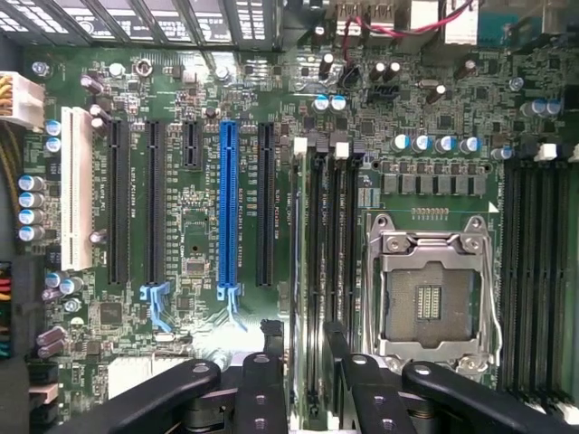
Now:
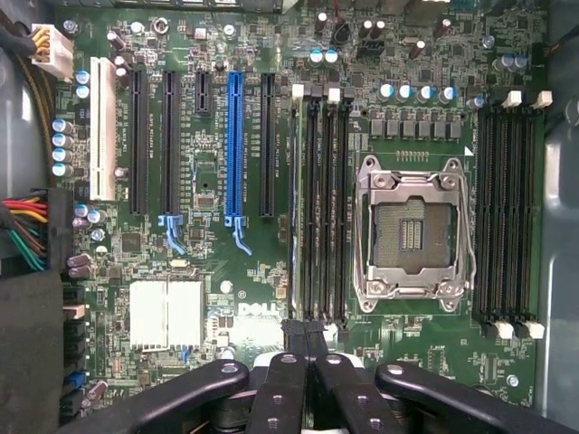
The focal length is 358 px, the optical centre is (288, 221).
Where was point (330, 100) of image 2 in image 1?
[338, 156]
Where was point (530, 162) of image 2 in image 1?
[563, 220]
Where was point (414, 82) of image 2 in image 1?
[432, 130]
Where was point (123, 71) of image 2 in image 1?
[99, 122]
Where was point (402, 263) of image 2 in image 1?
[418, 336]
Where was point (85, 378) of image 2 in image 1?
out of view
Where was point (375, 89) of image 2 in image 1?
[388, 137]
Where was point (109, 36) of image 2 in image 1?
[84, 82]
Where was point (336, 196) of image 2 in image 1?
[344, 260]
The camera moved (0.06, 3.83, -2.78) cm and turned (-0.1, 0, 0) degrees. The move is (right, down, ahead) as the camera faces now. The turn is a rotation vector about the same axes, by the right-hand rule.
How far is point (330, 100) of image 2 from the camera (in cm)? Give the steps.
Match in image 1: (338, 156)
Lens distortion: small
Without the rotation = (338, 156) rotated by (0.1, 0, 0) degrees = (338, 155)
Shift in y = 155 − 100 = 55 px
Pixels from centre = 155 − 221 = -66 px
Depth = (focal length × move down − pixels from centre × move ahead) / shift = (358 × 3.83 − (-66) × (-2.78)) / 55 = (1371.14 − 183.48) / 55 = 1187.66 / 55 = 21.6 cm
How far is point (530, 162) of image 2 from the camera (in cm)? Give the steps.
Match in image 1: (563, 220)
Lens distortion: small
Without the rotation = (563, 220) rotated by (0.1, 0, 0) degrees = (563, 219)
Shift in y = 219 − 162 = 57 px
Pixels from centre = 219 − 221 = -2 px
Depth = (focal length × move down − pixels from centre × move ahead) / shift = (358 × 3.83 − (-2) × (-2.78)) / 57 = (1371.14 − 5.56) / 57 = 1365.58 / 57 = 24.0 cm
